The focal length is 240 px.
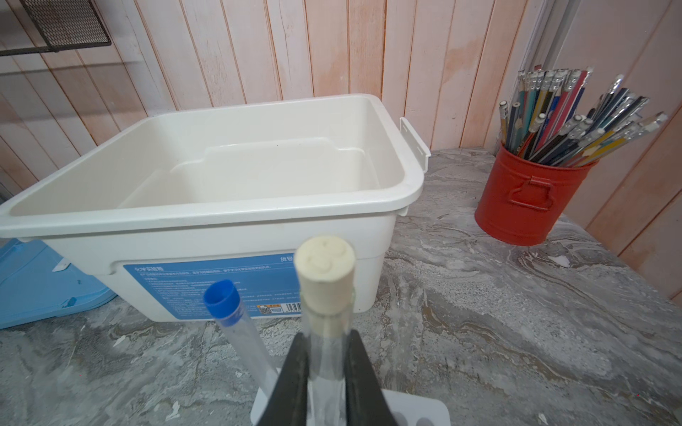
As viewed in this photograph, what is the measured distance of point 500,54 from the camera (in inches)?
17.87

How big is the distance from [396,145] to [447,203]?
259 mm

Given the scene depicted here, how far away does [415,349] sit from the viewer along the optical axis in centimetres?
24.3

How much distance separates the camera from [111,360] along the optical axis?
0.262 meters

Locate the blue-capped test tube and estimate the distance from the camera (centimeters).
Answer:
[236,325], 12.1 centimeters

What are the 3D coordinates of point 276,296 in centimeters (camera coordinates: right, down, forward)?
(-4.9, 8.3, 24.0)

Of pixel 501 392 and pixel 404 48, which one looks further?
pixel 404 48

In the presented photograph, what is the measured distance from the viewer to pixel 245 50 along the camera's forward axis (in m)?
0.442

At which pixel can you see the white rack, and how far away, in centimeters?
(417,409), 16.9 centimeters

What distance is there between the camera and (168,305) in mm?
250

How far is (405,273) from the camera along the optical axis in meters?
0.312

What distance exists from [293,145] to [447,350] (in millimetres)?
307

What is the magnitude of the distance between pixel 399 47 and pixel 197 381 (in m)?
0.559

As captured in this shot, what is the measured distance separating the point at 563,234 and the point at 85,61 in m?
0.844

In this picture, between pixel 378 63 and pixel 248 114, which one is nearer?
pixel 248 114

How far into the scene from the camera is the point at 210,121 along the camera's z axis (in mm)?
346

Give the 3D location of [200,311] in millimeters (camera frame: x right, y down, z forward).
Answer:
(-133, 104, 257)

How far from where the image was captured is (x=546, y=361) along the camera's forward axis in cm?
22.6

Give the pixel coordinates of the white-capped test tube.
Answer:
(325, 265)

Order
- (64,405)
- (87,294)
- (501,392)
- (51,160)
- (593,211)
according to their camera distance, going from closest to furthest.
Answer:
(501,392) → (64,405) → (87,294) → (593,211) → (51,160)
